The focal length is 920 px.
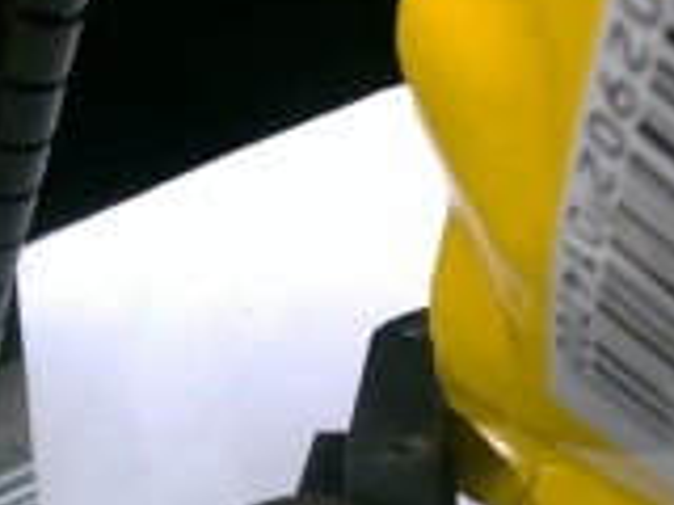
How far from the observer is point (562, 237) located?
0.062 metres

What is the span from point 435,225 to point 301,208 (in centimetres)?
6.6

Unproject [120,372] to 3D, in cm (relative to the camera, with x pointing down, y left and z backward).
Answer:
(4.4, 7.7, -34.4)

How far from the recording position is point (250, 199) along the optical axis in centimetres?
40.1

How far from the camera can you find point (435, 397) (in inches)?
3.54

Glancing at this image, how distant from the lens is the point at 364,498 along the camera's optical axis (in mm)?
80

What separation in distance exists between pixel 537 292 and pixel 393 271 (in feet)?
0.880

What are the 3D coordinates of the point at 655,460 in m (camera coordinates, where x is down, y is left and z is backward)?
(0.016, -0.024, -0.065)

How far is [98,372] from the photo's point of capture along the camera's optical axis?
1.141 ft

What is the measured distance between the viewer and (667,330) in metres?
0.058

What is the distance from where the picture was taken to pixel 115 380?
342 mm

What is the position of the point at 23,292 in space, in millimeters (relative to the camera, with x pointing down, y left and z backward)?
(18, 128, -402)

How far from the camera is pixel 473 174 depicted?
0.067 meters

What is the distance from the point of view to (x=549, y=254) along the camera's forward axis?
63 millimetres
